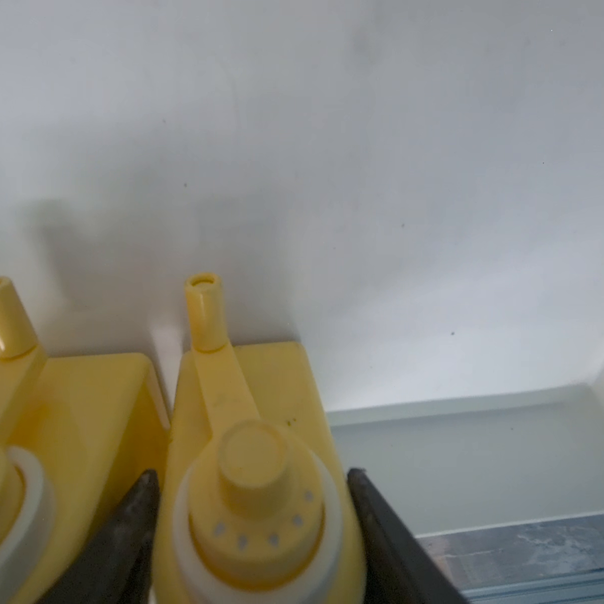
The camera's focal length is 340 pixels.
If the photo were rotated 180 degrees, which side would the white plastic box at (452,183) end up on, right or left?
left
Suppose a robot must pull the white plastic box at (452,183), not push it, so it lines up with the image centre. Which side of the white plastic box at (452,183) should the gripper hold, left or right?
left
